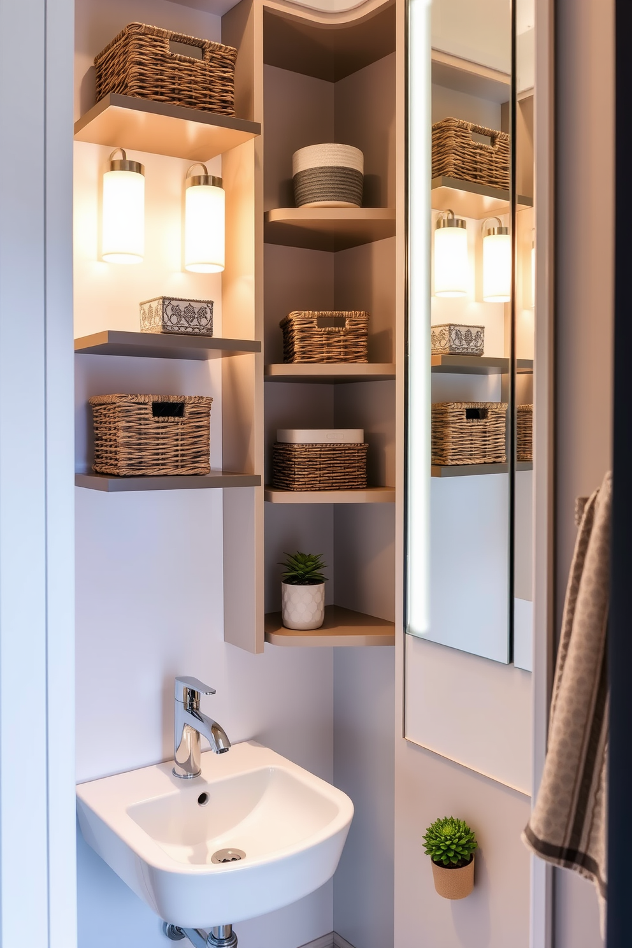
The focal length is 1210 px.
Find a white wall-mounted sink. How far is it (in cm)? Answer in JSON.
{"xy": [211, 823], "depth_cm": 207.5}
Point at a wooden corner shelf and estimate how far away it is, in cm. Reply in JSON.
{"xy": [162, 128], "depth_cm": 195.5}
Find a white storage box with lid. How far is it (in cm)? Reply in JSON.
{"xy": [177, 316], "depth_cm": 195.0}
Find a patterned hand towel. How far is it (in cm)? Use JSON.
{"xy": [579, 712], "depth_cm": 118.9}
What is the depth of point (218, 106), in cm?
197.0
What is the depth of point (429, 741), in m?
2.040
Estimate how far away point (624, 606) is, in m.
1.071
